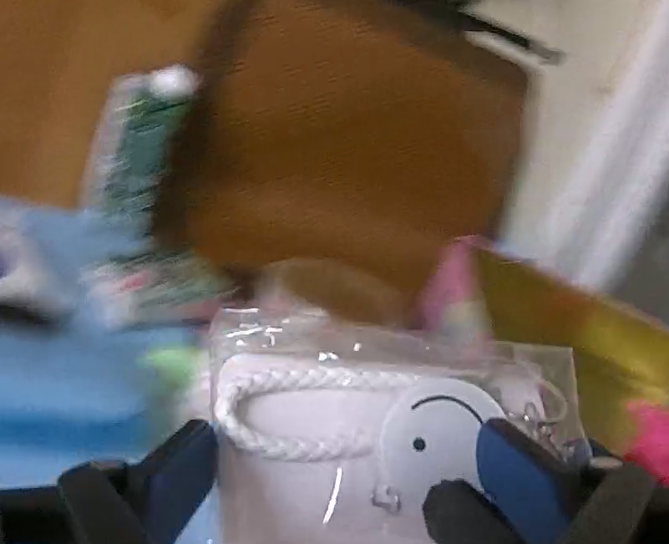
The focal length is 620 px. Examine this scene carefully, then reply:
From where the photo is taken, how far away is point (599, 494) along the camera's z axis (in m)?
0.083

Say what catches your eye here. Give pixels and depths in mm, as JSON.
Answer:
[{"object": "green carton", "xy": [143, 148], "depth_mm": 433}, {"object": "white pouch", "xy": [335, 465], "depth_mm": 137}]

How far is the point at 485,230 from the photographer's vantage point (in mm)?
648

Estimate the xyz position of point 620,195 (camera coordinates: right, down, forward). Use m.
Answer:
(0.340, -0.093, 0.680)

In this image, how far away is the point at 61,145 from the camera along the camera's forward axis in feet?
1.545

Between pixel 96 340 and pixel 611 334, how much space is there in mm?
422

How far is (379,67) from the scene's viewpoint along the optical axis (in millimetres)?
516

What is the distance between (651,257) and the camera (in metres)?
0.646

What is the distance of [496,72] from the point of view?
56.4 cm

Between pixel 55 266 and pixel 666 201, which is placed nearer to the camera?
pixel 55 266

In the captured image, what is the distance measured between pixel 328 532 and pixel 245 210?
0.423m

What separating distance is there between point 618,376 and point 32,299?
48.1cm

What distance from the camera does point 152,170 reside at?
44.3 centimetres

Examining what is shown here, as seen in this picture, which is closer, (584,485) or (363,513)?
(584,485)

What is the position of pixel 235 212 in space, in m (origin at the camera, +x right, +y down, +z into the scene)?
(-0.085, -0.051, 0.533)

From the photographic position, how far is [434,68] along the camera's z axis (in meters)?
0.535

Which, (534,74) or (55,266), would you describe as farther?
(534,74)

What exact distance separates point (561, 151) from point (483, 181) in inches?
5.51
